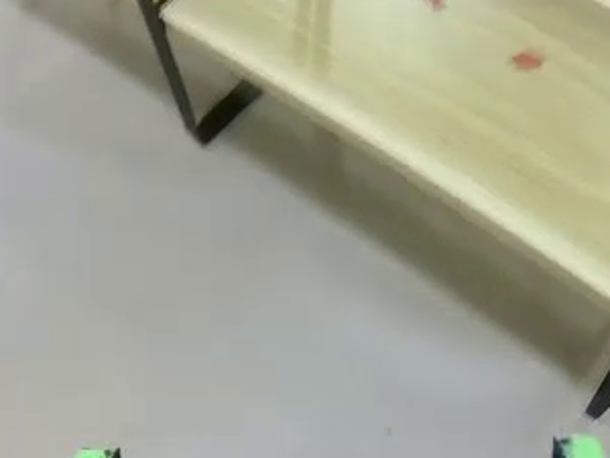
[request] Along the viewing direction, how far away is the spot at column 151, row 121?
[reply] The range from the camera to the spot at column 151, row 121 is 0.662 m.
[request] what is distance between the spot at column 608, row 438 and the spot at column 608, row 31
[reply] The 3D distance between the spot at column 608, row 438 and the spot at column 608, row 31 comes to 0.349 m.
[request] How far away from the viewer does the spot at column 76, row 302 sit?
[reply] From the viewpoint of this photo, the spot at column 76, row 302 is 0.584 m away.
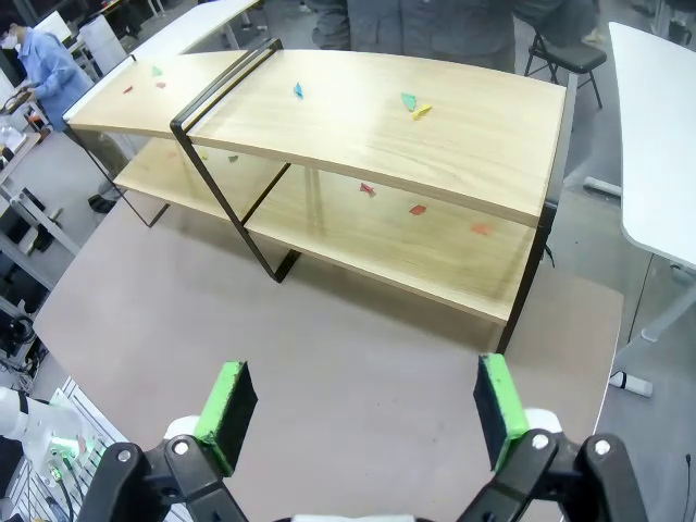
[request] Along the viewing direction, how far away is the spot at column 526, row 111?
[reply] The range from the camera to the spot at column 526, row 111 is 0.327 m.
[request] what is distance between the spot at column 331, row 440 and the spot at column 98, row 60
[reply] The 3D distance between the spot at column 331, row 440 and the spot at column 98, row 60 comes to 4.922 m.
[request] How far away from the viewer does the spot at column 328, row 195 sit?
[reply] From the viewpoint of this photo, the spot at column 328, row 195 is 0.568 m away.
